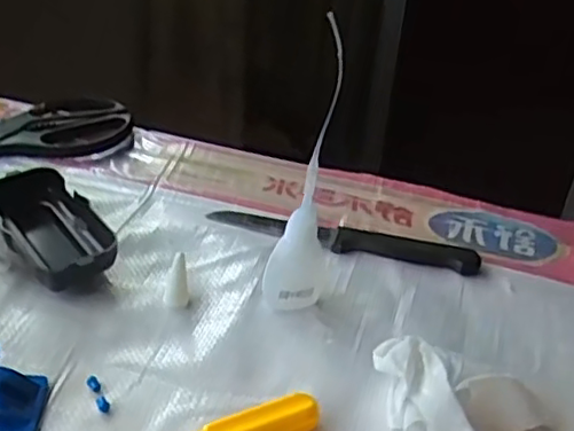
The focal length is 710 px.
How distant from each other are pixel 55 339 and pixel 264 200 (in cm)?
18.7

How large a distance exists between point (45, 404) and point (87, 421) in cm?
2.4

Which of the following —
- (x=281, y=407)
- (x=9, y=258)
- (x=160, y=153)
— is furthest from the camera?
(x=160, y=153)

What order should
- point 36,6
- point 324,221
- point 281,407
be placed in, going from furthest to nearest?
point 36,6 > point 324,221 > point 281,407

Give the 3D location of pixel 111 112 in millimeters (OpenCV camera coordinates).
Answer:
(-145, -85, 583)

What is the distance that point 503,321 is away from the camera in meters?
0.426

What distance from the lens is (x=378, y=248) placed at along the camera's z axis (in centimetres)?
46.4

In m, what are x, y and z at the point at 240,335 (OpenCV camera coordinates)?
(-0.026, 0.067, 0.398)

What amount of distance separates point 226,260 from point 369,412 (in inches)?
5.57

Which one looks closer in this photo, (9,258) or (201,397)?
(201,397)

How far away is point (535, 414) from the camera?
1.140 ft

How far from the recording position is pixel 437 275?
1.484 ft

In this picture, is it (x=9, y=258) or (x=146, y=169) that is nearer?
(x=9, y=258)

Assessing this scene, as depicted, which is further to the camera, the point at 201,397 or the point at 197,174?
the point at 197,174

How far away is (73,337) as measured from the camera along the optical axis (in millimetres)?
383

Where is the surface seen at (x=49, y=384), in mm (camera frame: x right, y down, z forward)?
(-121, 86, 356)

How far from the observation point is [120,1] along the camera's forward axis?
174.6 cm

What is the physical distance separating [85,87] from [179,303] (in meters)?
1.726

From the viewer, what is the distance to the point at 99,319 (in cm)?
40.0

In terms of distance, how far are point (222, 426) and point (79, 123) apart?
339mm

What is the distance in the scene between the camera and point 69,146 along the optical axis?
54.5 centimetres

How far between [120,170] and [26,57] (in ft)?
4.975

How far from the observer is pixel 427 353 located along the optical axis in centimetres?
35.3
